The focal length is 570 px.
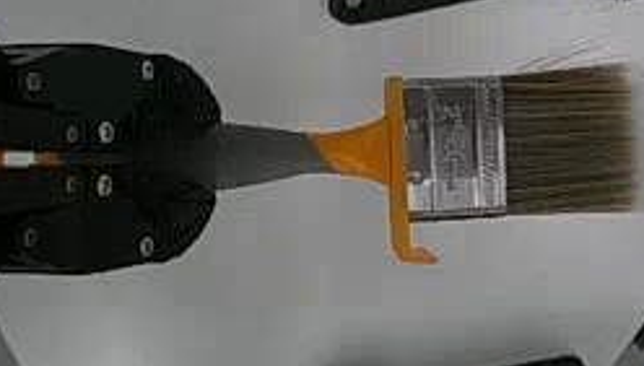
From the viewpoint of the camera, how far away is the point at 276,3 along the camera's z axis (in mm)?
286

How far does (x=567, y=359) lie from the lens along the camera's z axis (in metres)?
0.60

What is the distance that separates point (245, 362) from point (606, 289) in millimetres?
349

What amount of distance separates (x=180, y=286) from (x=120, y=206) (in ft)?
0.90

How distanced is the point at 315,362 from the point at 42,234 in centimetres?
41.7

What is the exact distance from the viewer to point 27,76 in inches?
5.12

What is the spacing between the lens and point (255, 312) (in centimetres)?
45.6

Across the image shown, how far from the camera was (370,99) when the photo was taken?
335 millimetres

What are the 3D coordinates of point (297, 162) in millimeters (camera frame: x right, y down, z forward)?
(-8, -7, 194)

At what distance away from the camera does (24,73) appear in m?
0.13

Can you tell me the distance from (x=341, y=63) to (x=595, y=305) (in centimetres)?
40.3

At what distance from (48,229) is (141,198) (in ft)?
0.09

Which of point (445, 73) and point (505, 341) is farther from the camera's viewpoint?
point (505, 341)

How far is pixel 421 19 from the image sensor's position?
0.30 meters

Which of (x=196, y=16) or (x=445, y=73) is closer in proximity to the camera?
(x=196, y=16)

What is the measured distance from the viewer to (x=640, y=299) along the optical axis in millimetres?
556

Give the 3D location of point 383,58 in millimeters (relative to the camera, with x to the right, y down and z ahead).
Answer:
(35, -71, 316)

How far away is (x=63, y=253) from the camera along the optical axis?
14.2 cm

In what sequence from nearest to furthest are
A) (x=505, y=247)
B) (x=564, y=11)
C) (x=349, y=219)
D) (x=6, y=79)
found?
(x=6, y=79), (x=564, y=11), (x=349, y=219), (x=505, y=247)

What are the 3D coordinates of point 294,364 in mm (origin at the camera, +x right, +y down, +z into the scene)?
(-22, 162, 517)

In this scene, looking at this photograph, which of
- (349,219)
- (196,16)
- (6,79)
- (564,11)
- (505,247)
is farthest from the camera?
(505,247)

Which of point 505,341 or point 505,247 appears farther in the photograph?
point 505,341

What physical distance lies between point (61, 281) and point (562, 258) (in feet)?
1.28
